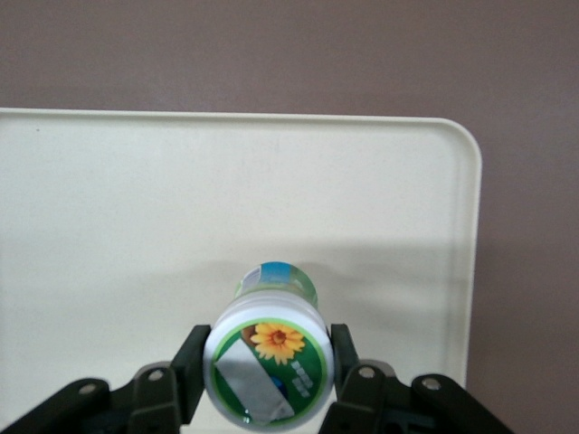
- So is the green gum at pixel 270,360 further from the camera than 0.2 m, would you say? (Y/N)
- N.
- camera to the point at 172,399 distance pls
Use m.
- Roughly 0.098 m.
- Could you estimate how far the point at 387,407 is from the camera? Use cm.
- Roughly 9.3 cm.
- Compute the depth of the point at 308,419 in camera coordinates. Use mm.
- Roughly 141 mm.
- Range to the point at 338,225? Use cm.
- Roughly 27.0 cm.
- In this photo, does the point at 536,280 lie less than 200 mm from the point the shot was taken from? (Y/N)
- N.
